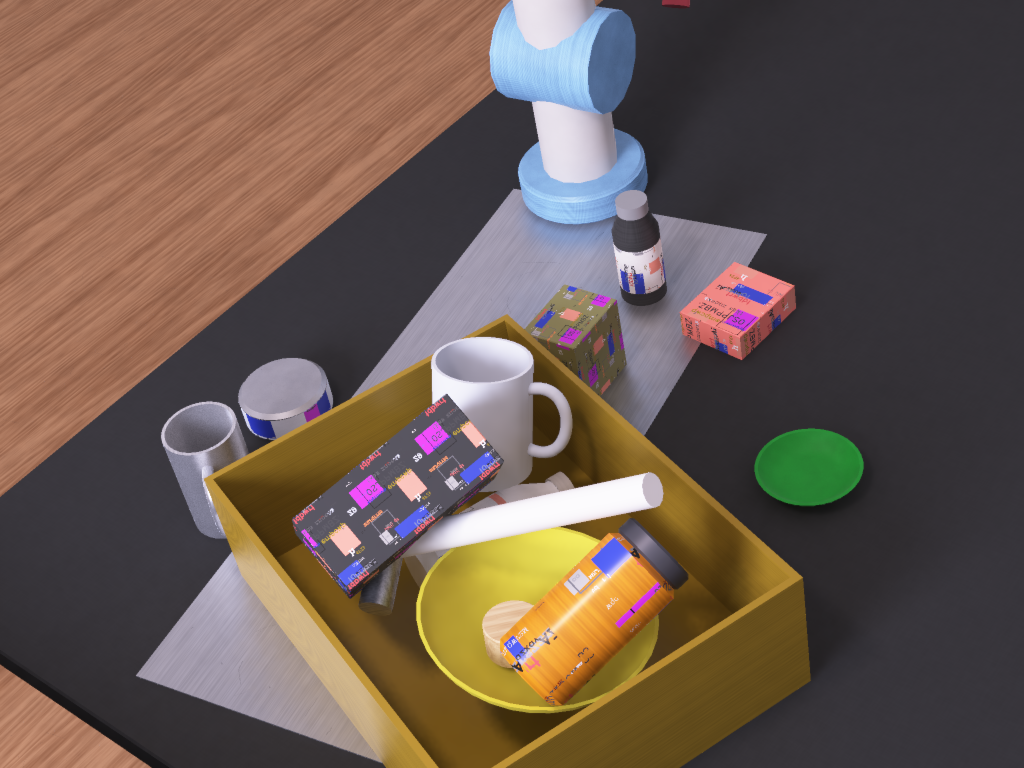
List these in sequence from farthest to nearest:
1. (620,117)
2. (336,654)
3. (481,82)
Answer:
(481,82), (620,117), (336,654)

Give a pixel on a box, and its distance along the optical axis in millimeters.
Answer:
(738, 310), 1646 millimeters

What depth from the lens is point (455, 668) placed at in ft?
4.318

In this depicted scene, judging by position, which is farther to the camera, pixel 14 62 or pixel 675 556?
pixel 14 62

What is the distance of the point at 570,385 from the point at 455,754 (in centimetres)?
32.2

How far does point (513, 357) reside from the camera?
1500 millimetres

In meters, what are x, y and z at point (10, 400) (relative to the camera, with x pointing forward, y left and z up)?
(3.083, 0.870, -0.029)

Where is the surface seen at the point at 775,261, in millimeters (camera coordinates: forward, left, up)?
(1737, -257, 120)

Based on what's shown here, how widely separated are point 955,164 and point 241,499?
2.667ft

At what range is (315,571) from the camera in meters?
1.524

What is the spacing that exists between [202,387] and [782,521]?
1.951 feet

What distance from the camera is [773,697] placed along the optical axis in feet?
4.408

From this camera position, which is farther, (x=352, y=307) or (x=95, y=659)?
(x=352, y=307)

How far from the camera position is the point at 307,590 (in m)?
1.510

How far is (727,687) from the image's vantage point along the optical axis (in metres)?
1.301

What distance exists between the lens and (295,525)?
52.01 inches

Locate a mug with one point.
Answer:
(195, 466)

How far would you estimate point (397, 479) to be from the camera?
4.354 ft

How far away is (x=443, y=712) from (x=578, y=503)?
229 mm
